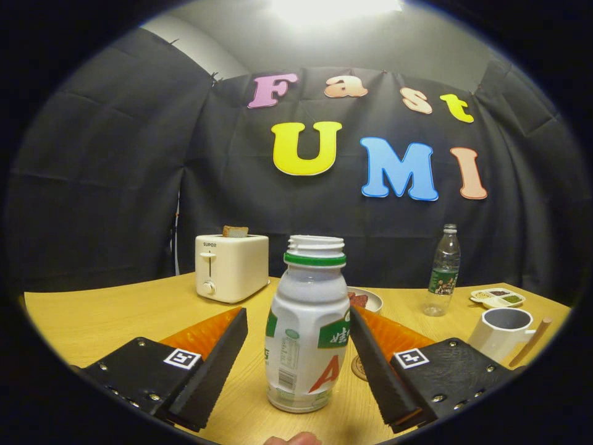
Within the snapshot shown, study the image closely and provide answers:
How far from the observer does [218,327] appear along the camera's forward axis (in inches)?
4.15

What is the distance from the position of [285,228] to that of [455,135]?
999 millimetres

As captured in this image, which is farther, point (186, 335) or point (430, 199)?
point (430, 199)

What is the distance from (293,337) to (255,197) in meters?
0.788

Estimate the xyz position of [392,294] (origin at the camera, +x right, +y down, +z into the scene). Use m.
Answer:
(0.277, 0.236, 0.505)

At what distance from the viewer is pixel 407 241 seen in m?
0.714

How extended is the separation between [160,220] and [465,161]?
1493 mm

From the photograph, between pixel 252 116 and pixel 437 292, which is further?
pixel 252 116

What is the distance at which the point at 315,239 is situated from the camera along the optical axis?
0.111m

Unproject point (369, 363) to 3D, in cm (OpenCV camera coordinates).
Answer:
(3.9, 8.8, 7.9)

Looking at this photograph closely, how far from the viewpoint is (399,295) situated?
1.613 ft

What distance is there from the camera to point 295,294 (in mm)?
105

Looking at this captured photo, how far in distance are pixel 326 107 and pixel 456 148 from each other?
0.678 m

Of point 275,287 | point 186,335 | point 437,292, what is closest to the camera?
point 186,335

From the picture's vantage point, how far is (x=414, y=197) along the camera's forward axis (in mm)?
719

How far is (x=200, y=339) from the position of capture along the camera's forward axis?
3.46 inches

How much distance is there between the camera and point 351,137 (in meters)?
0.800

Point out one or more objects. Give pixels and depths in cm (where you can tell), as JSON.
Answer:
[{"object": "coaster", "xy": [358, 369]}, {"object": "bottle", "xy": [306, 325], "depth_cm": 9.8}, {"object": "bench", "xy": [105, 314]}, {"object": "cup", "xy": [500, 332]}]
